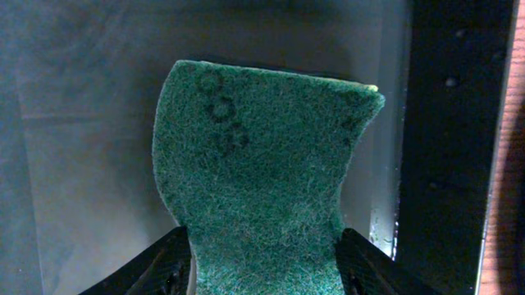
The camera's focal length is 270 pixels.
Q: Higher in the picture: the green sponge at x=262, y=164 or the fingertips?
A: the green sponge at x=262, y=164
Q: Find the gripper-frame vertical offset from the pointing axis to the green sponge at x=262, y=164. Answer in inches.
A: 1.1 up
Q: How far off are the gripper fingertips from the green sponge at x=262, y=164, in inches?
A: 1.1
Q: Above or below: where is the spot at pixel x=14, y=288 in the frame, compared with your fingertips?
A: below
